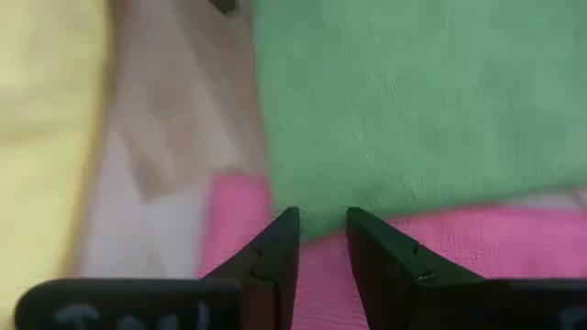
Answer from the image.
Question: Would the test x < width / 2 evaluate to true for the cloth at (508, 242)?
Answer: no

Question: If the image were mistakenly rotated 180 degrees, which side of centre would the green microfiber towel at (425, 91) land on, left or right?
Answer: left

